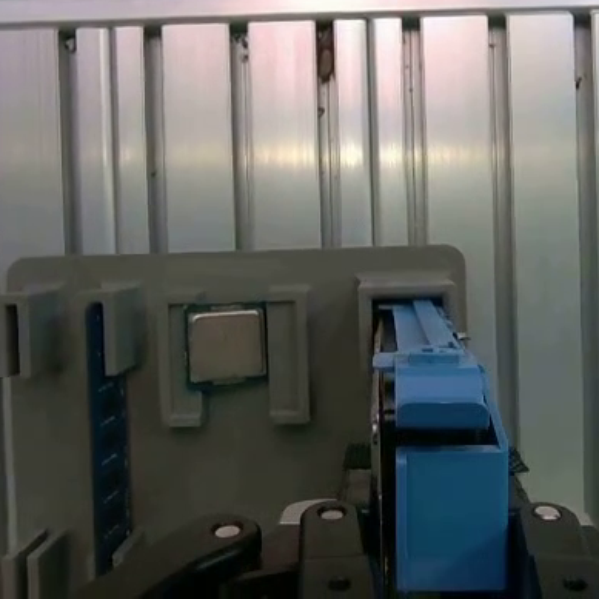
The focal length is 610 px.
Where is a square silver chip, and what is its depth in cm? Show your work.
Pixel: (225, 341)
Edge pixels: (189, 348), (264, 344)
Span in the image = sqrt((264 - 189)**2 + (348 - 344)**2) = 75 px
True span ~ 3.2 cm
Distance = focal length * true span / span in the image = 610 * 3.2 / 75 = 26.0 cm
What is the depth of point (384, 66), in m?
0.284
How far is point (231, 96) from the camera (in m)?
0.283
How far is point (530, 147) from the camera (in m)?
0.284
